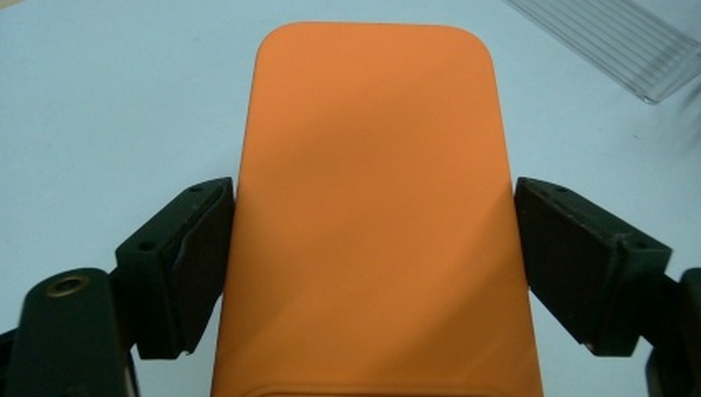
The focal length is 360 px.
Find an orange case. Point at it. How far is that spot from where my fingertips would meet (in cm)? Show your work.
Where the fingertips would meet: pixel (382, 205), depth: about 11.2 cm
Orange case: pixel (376, 306), depth: about 7.8 cm
Forward = object depth - fingertip depth = 7.8 - 11.2 = -3.4 cm
Right of the fingertips: about -0.4 cm
Down from the fingertips: about 2.1 cm
Straight-line distance = sqrt(forward^2 + right^2 + down^2) = sqrt((-3.4)^2 + (-0.4)^2 + 2.1^2) = 4.0 cm
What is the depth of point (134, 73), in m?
0.253
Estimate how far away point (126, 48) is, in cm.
26.1
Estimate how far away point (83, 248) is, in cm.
20.0
